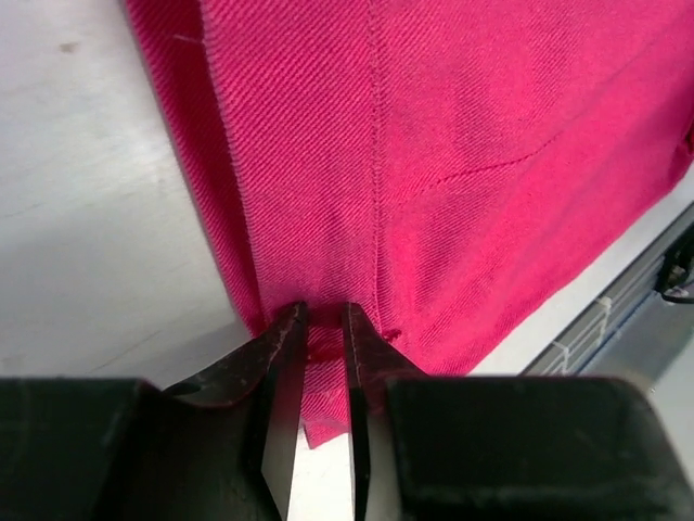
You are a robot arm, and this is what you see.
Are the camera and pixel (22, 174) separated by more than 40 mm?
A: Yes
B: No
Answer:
A
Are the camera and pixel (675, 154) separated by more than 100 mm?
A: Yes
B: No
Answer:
A
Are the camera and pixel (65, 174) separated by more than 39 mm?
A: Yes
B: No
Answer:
A
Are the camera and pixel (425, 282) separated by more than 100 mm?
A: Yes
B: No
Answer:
A
